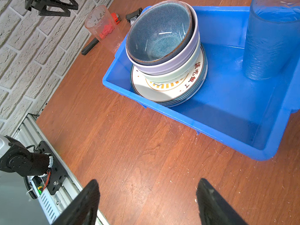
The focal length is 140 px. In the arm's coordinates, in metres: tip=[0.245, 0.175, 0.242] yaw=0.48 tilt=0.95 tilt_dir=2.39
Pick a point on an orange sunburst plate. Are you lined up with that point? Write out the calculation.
Orange sunburst plate: at (172, 88)
Where the gripper would land if lowered straight down: (194, 175)
Error right in the picture ≈ -0.026 m
Error up in the picture ≈ 0.185 m
Picture right, in the arm's axes = (cos(yaw), sin(yaw)) = (cos(0.48), sin(0.48)) = (0.887, 0.462)
Picture up, in the arm's axes = (-sin(yaw), cos(yaw)) = (-0.462, 0.887)
Move = error right × picture right + error up × picture up = -0.026 × (0.887, 0.462) + 0.185 × (-0.462, 0.887) = (-0.109, 0.152) m
New position = tip + move = (0.245, 0.175) + (-0.109, 0.152) = (0.136, 0.327) m
Length of the move = √((-0.109)² + 0.152²) = 0.187 m
Lined up (within 0.02 m)? 0.187 ≥ 0.02, so no
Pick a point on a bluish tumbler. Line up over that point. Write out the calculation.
Bluish tumbler: at (277, 37)
Where the gripper would land if lowered straight down: (194, 175)
Error right in the picture ≈ 0.152 m
Error up in the picture ≈ 0.170 m
Picture right, in the arm's axes = (cos(yaw), sin(yaw)) = (cos(0.48), sin(0.48)) = (0.887, 0.462)
Picture up, in the arm's axes = (-sin(yaw), cos(yaw)) = (-0.462, 0.887)
Move = error right × picture right + error up × picture up = 0.152 × (0.887, 0.462) + 0.170 × (-0.462, 0.887) = (0.056, 0.221) m
New position = tip + move = (0.245, 0.175) + (0.056, 0.221) = (0.301, 0.396) m
Length of the move = √(0.056² + 0.221²) = 0.228 m
Already lined up (within 0.02 m)? 0.228 ≥ 0.02, so no
